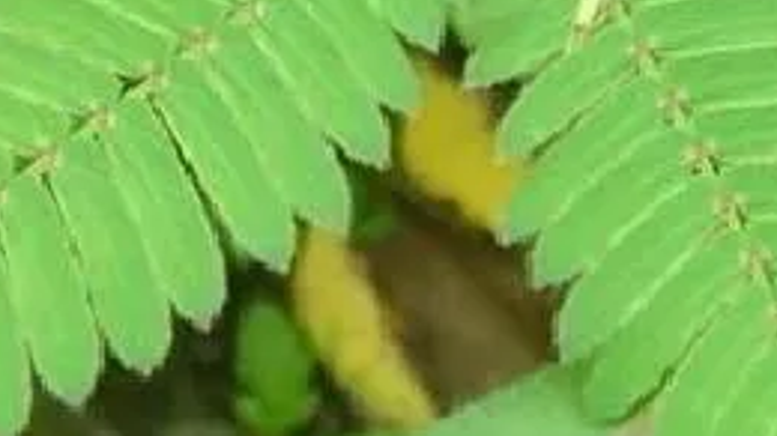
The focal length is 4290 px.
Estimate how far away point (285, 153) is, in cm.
21.3
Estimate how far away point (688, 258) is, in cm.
21.0
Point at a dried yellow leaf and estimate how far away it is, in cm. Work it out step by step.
Location: (357, 332)
Edge pixels: (303, 237), (407, 425)
Size in pixels = √((407 − 303)² + (425 − 237)²) = 215 px
Physical size ≈ 1.5 cm
Depth = focal length × physical size / size in pixels = 4290 × 1.5 / 215 = 29.9 cm
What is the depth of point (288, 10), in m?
0.216
